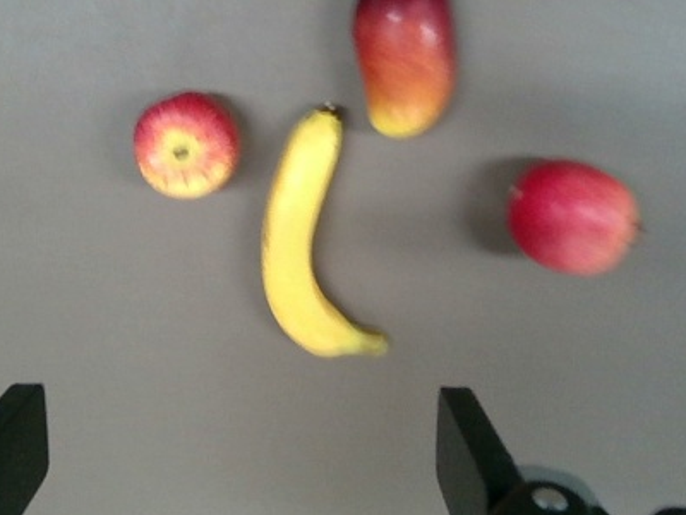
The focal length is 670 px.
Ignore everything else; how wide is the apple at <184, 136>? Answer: I'd put it at 7.0 cm.
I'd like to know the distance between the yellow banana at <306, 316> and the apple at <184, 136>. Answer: Estimated: 16.0 cm.
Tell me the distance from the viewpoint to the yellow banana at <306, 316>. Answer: The camera is 48.5 cm from the yellow banana at <306, 316>.
